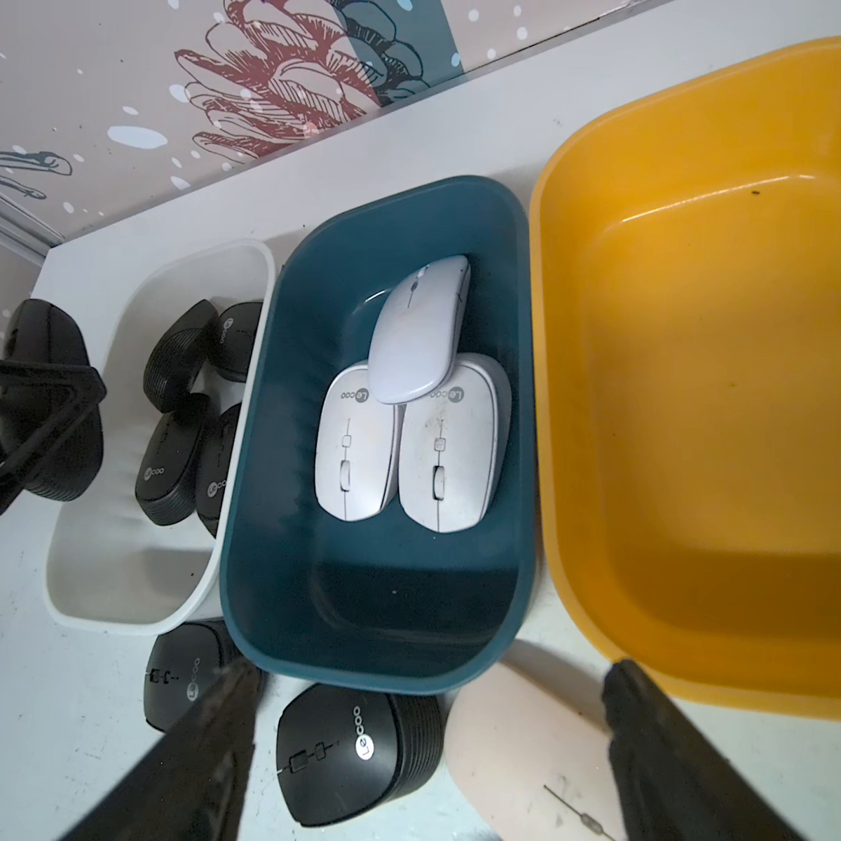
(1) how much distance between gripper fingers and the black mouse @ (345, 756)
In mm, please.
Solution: approximately 168 mm
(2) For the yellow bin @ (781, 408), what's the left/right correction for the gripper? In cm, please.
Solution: 16.2 cm to the right
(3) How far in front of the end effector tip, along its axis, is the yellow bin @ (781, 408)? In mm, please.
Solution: approximately 137 mm
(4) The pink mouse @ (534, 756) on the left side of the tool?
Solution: no
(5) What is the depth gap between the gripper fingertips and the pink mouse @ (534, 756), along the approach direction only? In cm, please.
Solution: approximately 5.4 cm
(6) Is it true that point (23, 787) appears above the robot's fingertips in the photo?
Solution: no
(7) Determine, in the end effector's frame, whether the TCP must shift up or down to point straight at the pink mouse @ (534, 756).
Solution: down
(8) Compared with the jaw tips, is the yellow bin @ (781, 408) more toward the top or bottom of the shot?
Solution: top
